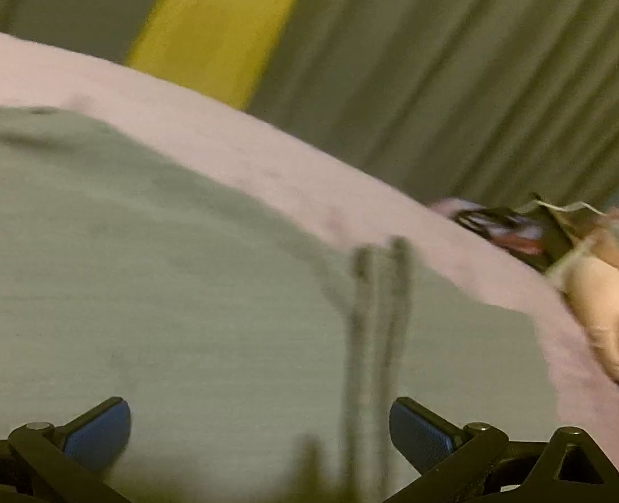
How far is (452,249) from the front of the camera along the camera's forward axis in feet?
1.65

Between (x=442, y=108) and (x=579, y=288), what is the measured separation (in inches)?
27.68

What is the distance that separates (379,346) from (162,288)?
0.15 m

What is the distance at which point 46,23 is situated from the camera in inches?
31.33

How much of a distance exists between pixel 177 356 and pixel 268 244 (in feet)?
0.39

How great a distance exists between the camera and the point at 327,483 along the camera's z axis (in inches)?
7.62

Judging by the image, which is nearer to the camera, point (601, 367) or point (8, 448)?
point (8, 448)

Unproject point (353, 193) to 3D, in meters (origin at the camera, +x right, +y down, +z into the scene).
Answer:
(0.048, -0.063, 0.453)

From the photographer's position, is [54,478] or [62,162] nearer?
[54,478]

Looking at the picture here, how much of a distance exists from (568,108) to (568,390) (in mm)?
1127

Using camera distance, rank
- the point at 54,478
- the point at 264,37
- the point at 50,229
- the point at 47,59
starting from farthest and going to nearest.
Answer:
the point at 264,37 → the point at 47,59 → the point at 50,229 → the point at 54,478

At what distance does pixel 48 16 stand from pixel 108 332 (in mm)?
1035

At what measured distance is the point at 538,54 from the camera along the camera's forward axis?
1051 mm

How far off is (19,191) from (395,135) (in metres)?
1.15

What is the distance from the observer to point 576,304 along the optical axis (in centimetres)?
66.7

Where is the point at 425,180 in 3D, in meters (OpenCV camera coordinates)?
(0.379, -0.237, 1.332)

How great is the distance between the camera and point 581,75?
3.568 ft

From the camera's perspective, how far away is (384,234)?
0.42 metres

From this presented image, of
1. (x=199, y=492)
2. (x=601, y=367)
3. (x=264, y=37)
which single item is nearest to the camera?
(x=199, y=492)

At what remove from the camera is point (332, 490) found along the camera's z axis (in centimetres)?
19.1

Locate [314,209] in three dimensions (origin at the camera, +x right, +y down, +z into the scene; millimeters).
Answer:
(4, -38, 381)

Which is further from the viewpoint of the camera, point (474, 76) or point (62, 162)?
point (474, 76)

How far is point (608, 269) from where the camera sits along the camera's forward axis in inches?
25.85
